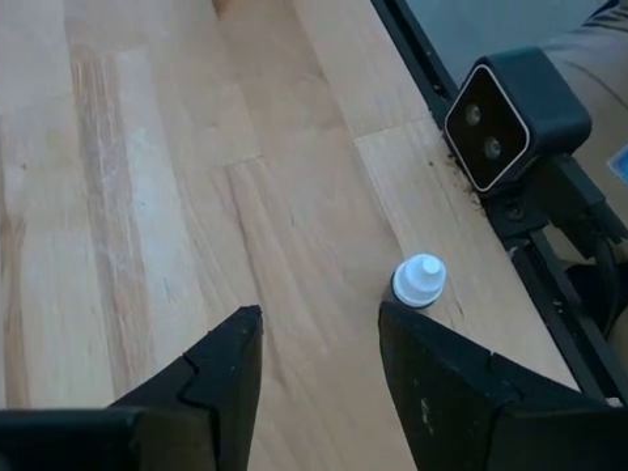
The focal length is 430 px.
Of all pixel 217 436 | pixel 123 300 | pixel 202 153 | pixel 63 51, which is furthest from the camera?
pixel 63 51

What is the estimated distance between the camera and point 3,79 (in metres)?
0.239

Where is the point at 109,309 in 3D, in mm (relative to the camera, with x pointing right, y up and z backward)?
(-93, -34, -185)

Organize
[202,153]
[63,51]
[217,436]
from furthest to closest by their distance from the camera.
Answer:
[63,51]
[202,153]
[217,436]

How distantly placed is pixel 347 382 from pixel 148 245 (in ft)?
0.362

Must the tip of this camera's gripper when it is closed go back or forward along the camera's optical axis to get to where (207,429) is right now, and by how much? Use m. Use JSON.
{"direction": "back", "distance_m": 0.054}

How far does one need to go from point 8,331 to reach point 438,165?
0.216 m

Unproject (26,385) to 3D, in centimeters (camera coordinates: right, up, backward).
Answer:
(-12.4, -6.5, -17.1)

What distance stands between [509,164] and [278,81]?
12.8 centimetres

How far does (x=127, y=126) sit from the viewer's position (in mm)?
225

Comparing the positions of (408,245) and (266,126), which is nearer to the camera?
(408,245)

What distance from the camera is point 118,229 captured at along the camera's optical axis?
200mm

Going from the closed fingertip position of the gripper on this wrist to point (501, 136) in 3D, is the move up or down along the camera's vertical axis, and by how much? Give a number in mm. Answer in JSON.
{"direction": "up", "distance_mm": 59}

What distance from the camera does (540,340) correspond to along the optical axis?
0.177 metres

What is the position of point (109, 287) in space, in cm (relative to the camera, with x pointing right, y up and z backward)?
(-9.5, -2.4, -18.9)

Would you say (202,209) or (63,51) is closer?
(202,209)

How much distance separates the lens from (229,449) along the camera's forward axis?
0.223 ft

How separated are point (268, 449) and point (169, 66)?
8.25 inches

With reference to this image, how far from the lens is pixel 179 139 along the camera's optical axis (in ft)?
0.725

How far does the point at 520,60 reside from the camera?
17.0cm

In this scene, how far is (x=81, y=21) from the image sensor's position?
0.256 m

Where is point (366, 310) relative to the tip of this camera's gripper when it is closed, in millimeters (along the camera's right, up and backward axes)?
(21, -12, -73)

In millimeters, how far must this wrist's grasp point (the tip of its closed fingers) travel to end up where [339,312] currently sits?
74

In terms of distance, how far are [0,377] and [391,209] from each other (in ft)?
0.625

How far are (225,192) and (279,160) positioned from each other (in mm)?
32

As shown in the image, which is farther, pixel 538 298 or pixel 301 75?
pixel 301 75

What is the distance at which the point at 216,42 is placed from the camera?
248 millimetres
